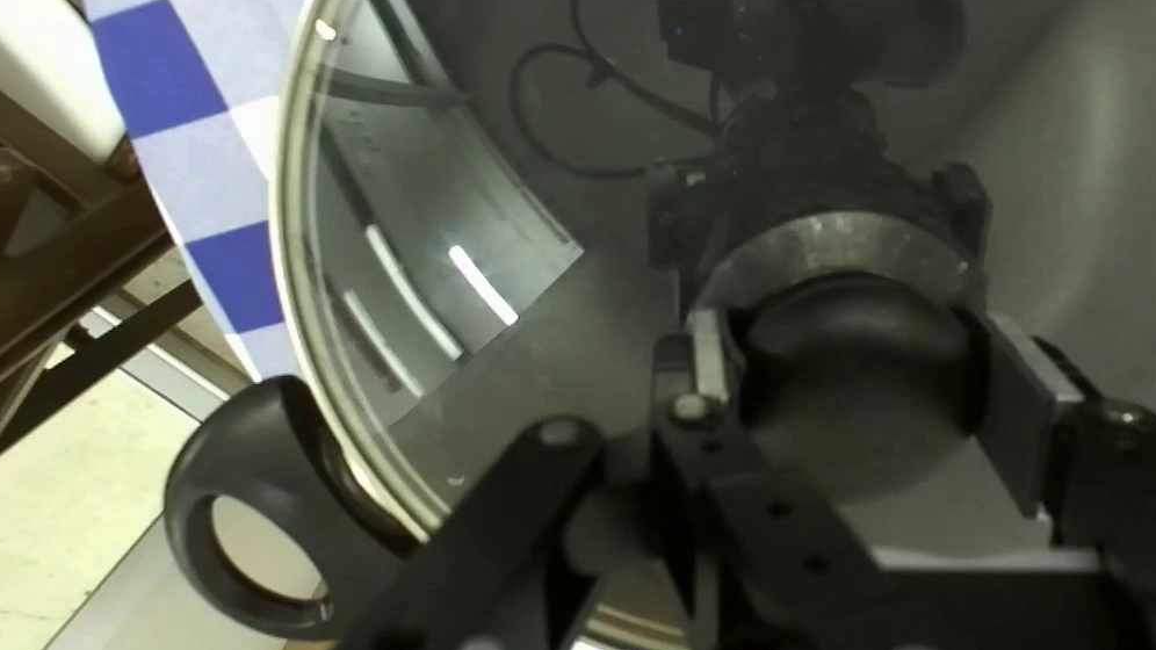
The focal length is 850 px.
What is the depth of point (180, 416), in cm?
125.4
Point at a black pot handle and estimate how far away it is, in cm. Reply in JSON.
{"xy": [255, 456], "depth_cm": 23.4}
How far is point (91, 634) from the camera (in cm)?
78.0
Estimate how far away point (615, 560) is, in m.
0.117
